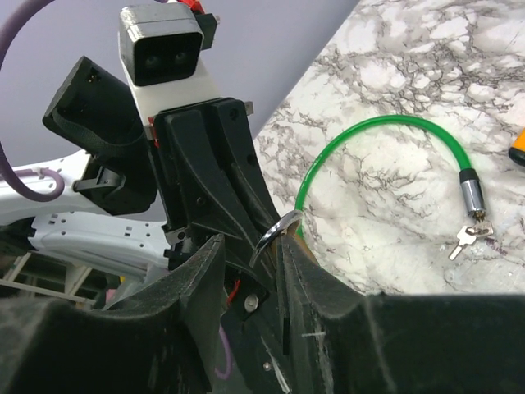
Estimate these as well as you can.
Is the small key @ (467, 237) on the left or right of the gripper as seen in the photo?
Right.
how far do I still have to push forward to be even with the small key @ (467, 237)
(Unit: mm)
About 113 mm.
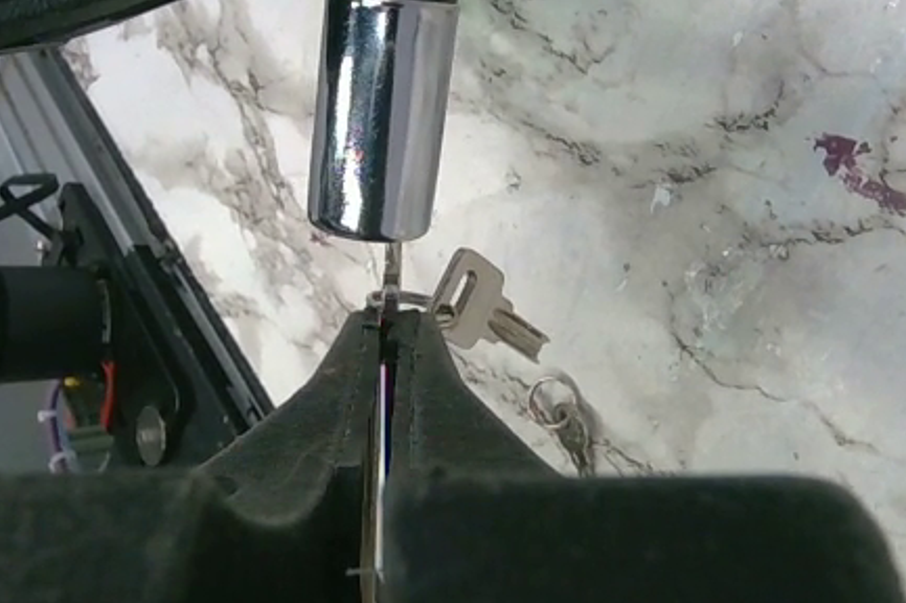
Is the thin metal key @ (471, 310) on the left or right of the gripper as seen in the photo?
Right.
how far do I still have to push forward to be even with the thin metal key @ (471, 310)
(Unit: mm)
About 6 mm.
